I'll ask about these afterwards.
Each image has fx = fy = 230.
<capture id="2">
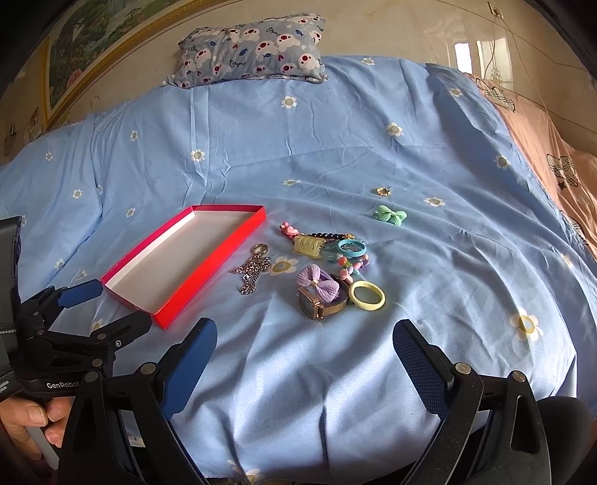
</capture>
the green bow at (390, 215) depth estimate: 330 millimetres.
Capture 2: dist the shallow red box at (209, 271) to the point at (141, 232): 373 millimetres.
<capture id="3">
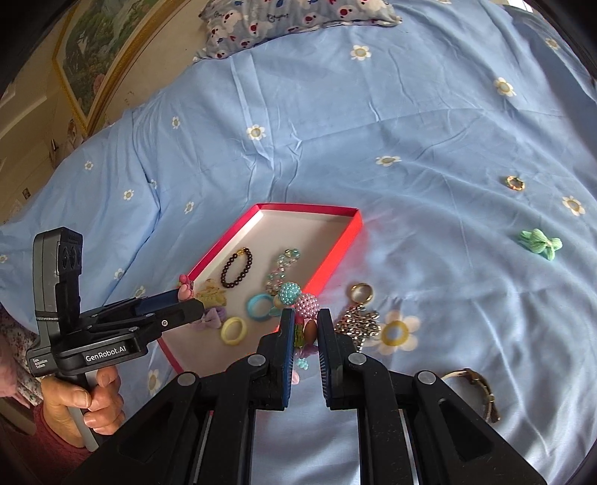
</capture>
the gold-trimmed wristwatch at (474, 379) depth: 115 millimetres.
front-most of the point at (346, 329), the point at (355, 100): The point at (346, 329).
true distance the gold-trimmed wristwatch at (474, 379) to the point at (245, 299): 269 millimetres.
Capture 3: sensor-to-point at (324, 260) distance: 242 millimetres.
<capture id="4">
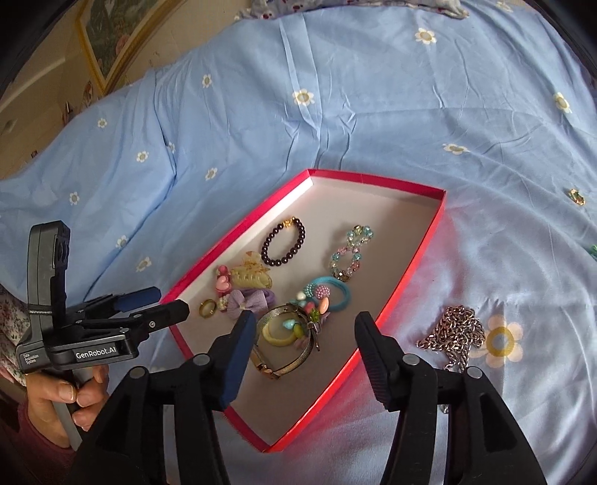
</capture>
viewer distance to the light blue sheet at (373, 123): 383 millimetres.
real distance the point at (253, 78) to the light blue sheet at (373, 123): 312 millimetres.
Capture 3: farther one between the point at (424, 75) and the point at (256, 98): The point at (256, 98).
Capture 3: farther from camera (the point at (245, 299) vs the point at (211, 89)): The point at (211, 89).
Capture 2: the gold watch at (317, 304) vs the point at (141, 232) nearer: The gold watch at (317, 304).
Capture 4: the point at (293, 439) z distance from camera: 120 millimetres.
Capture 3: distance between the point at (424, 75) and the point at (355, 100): 171 millimetres.
